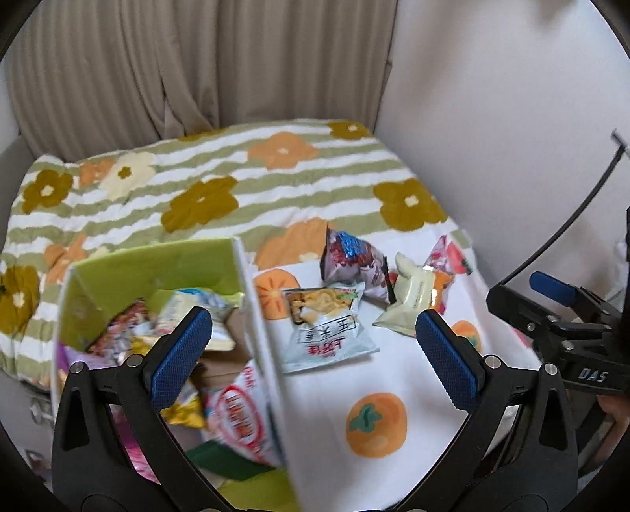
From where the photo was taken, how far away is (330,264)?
12.92 inches

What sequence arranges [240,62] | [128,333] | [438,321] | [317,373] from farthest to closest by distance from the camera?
[240,62] > [317,373] > [128,333] > [438,321]

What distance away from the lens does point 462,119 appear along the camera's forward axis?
753 mm

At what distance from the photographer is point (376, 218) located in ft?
2.461

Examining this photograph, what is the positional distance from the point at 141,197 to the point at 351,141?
92.8cm

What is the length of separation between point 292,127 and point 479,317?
107.8 centimetres

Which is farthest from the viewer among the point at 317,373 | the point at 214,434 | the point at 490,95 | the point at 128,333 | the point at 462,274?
the point at 490,95

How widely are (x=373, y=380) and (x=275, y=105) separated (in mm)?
1289

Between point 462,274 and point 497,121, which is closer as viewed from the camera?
point 462,274

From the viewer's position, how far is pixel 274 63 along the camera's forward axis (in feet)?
3.089

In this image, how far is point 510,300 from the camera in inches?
4.10

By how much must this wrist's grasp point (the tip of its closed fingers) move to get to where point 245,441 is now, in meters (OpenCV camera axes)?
(-0.062, 0.144, 0.026)

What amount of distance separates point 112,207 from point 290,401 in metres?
0.894

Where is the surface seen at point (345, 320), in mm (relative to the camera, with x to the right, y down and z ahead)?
(35, 91, 271)

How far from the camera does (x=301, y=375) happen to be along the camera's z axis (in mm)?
282

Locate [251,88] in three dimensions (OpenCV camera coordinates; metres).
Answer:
(-0.319, -0.769, 1.011)

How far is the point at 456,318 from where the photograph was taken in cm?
35.5

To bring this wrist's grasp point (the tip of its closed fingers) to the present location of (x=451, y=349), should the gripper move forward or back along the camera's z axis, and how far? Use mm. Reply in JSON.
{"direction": "back", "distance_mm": 57}

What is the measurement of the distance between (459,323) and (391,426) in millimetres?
211

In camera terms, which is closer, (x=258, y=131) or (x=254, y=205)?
(x=254, y=205)

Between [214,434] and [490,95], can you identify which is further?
[490,95]

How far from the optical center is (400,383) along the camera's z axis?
0.285 metres

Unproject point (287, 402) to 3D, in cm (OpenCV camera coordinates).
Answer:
(-3.6, 20.3, 25.7)

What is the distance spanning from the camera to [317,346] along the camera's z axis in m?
0.261

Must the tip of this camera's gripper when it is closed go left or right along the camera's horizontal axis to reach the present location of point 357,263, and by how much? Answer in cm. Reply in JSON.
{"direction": "right", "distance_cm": 5.8}

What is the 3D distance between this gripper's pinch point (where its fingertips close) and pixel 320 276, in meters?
0.260

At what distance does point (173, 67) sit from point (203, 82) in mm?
187
